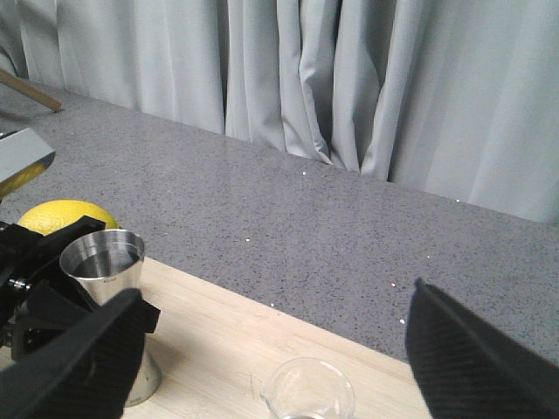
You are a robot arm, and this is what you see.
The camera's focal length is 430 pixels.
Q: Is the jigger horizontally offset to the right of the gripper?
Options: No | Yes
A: No
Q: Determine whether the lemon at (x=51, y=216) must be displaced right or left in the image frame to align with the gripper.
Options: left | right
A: right
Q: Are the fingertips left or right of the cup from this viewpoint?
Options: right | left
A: left
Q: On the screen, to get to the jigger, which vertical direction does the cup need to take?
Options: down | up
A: up
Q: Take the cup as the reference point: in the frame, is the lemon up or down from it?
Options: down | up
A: up
